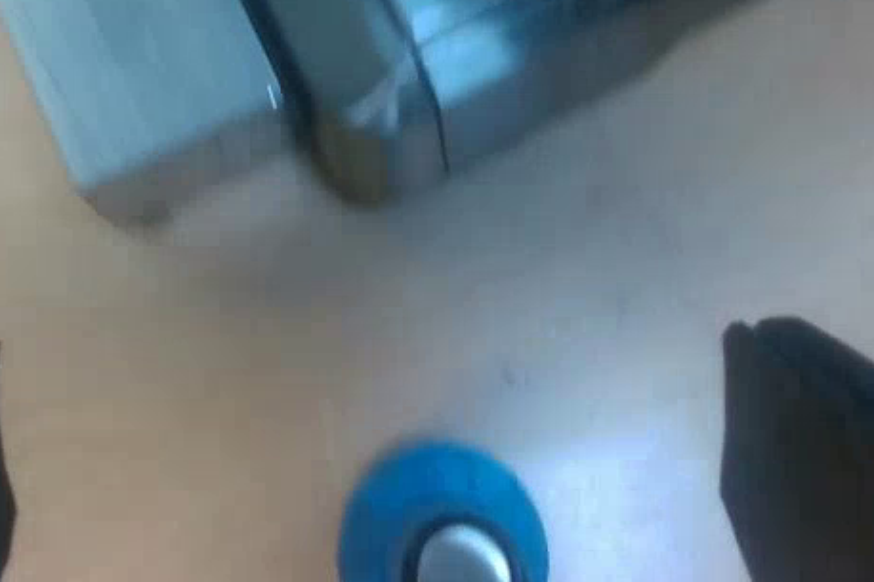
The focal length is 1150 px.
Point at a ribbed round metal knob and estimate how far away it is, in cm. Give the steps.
Location: (457, 554)
Opposite edges: (420, 552), (502, 552)
Size in pixels = 502 - 420 = 82 px
Physical size ~ 1.9 cm
Distance from the camera = focal length * physical size / size in pixels = 1150 * 1.9 / 82 = 26.6 cm
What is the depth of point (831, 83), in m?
0.315
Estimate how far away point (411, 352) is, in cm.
30.2
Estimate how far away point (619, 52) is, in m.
0.277
